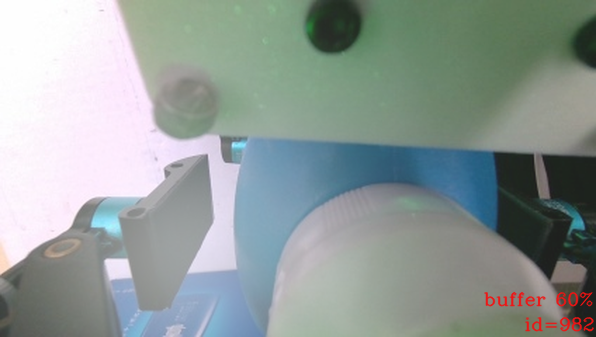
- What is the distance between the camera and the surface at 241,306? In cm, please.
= 31.1
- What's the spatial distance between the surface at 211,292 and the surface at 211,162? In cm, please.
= 14.5
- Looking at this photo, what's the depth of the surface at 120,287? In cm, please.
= 35.9
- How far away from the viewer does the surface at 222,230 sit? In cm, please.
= 36.1
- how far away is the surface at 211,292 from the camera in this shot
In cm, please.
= 33.6
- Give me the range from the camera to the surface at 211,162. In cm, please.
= 33.7
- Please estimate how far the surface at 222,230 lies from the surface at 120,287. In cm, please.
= 13.9
